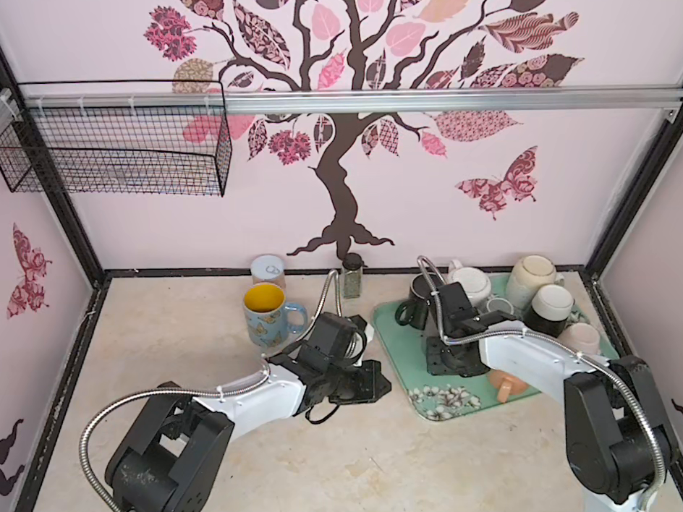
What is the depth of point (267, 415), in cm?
64.3
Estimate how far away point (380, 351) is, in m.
1.086
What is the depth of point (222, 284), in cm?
119.9
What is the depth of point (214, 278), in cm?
122.9
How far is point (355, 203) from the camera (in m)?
1.156
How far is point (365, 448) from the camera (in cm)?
95.3
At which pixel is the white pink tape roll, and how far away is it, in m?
(266, 268), 1.159 m
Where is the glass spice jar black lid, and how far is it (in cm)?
(352, 263), 112.9 cm
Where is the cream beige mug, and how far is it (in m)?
(530, 272), 1.106 m
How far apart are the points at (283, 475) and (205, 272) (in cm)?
55.8
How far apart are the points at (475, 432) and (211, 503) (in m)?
0.491
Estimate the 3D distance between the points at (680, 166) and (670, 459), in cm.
71.1
